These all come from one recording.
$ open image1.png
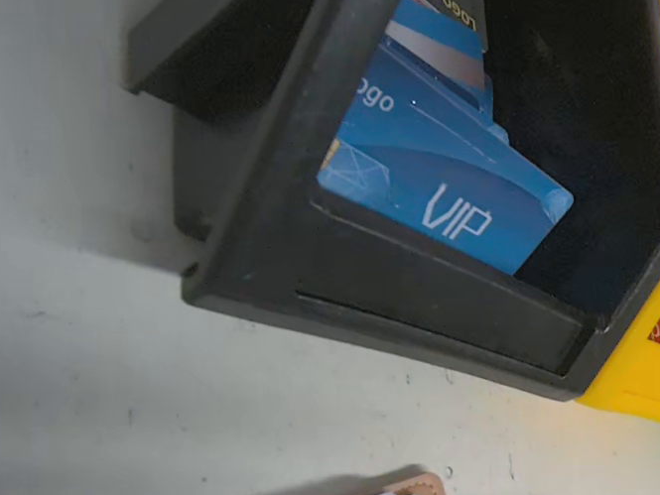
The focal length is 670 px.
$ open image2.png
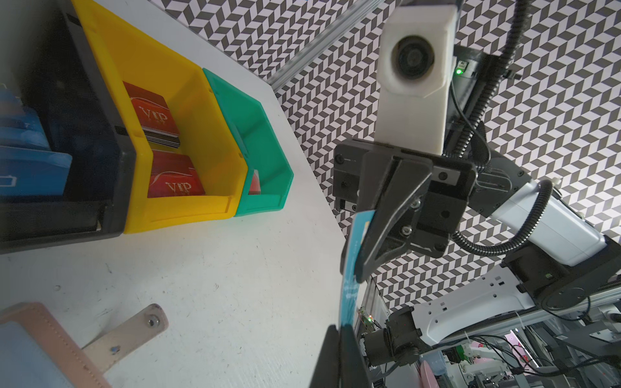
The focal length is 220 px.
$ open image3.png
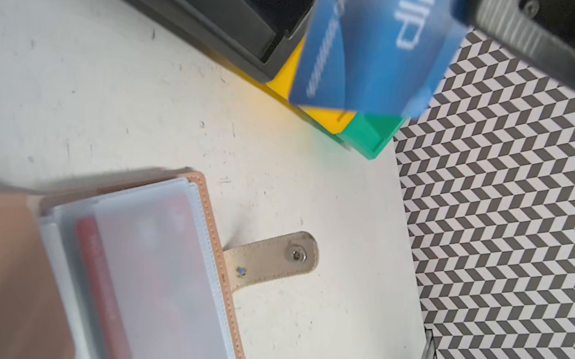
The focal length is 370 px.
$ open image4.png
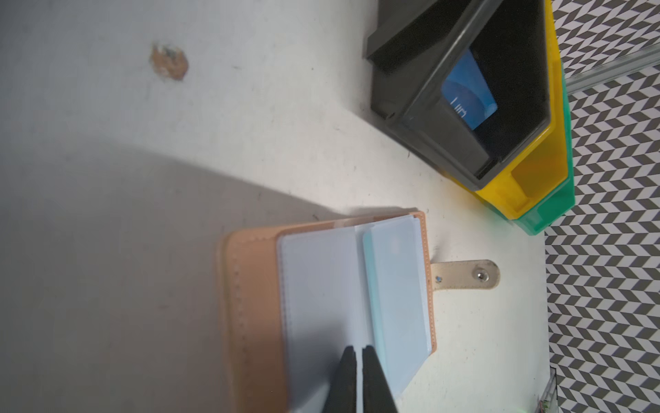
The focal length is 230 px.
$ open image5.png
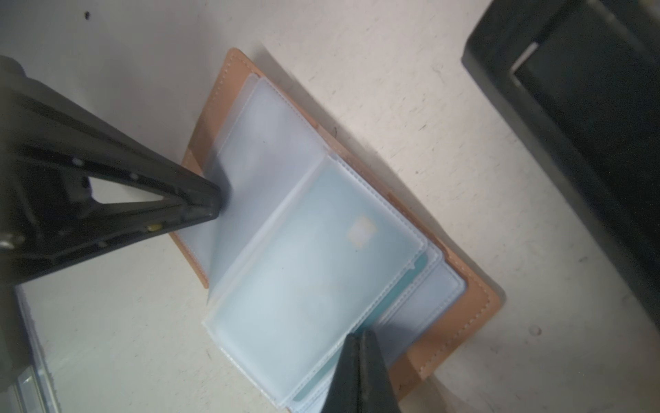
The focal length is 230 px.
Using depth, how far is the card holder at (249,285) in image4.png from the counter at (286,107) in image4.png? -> The direct distance between the card holder at (249,285) in image4.png and the counter at (286,107) in image4.png works out to 3.0 inches.
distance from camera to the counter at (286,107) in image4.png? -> The counter at (286,107) in image4.png has a depth from the camera of 4.2 inches.
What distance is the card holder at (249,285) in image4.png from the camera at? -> The camera depth at the card holder at (249,285) in image4.png is 3.1 inches.
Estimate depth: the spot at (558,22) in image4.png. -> Along the camera's viewing axis, the spot at (558,22) in image4.png is 19.1 inches out.
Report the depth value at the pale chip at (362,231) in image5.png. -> From where the picture was taken, the pale chip at (362,231) in image5.png is about 3.7 inches away.
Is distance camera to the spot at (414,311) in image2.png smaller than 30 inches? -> yes
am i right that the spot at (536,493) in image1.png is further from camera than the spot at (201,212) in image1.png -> yes
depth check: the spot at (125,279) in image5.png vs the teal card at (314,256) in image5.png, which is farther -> Of the two, the spot at (125,279) in image5.png and the teal card at (314,256) in image5.png, the farther is the spot at (125,279) in image5.png.
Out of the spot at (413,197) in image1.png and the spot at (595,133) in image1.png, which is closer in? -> The nearer to the camera, of the spot at (413,197) in image1.png and the spot at (595,133) in image1.png, is the spot at (413,197) in image1.png.
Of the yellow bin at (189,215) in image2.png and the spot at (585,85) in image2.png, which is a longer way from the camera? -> Of the yellow bin at (189,215) in image2.png and the spot at (585,85) in image2.png, the more distant from the viewpoint is the spot at (585,85) in image2.png.
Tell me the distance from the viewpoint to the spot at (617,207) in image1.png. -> Looking through the camera, the spot at (617,207) in image1.png is about 8.2 inches away.
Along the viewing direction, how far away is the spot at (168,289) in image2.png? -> The depth of the spot at (168,289) in image2.png is 8.6 inches.
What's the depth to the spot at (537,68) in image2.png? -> The distance between the lens and the spot at (537,68) in image2.png is 23.0 inches.
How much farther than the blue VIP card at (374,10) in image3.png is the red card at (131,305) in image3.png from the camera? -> The extra depth of the red card at (131,305) in image3.png over the blue VIP card at (374,10) in image3.png is 1.5 inches.
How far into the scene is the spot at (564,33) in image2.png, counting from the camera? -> The camera is separated from the spot at (564,33) in image2.png by 22.0 inches.
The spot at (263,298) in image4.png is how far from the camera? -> The spot at (263,298) in image4.png has a depth from the camera of 3.2 inches.
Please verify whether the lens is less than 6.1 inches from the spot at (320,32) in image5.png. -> yes
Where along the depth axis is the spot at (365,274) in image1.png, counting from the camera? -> From where the picture was taken, the spot at (365,274) in image1.png is about 6.3 inches away.
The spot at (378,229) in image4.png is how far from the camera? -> Along the camera's viewing axis, the spot at (378,229) in image4.png is 5.0 inches out.
